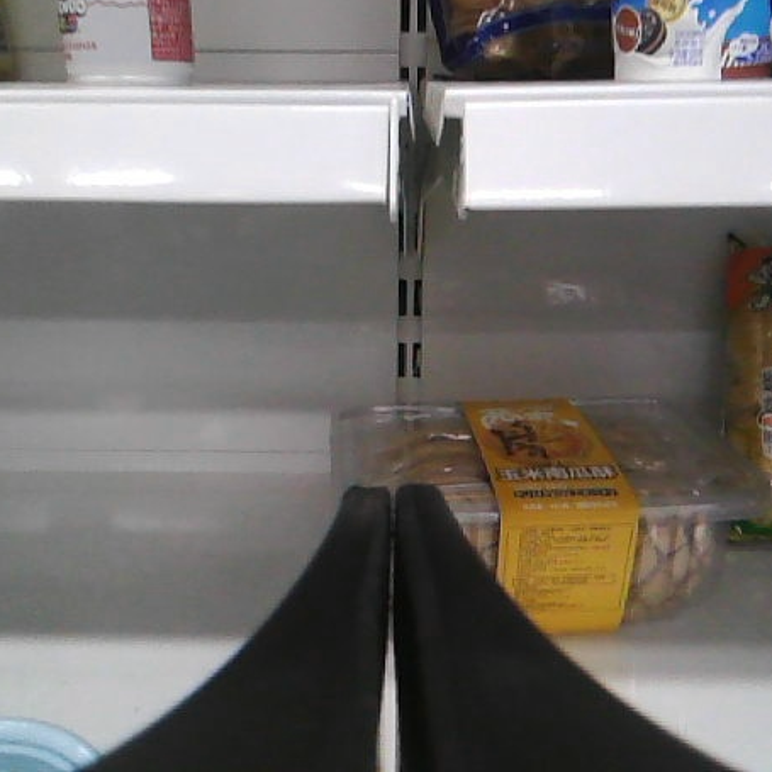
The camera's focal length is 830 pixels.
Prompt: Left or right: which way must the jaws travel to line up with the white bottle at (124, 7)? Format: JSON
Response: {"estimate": "left"}

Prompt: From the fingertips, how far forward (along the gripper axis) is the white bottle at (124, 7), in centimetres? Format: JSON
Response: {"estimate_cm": 24.8}

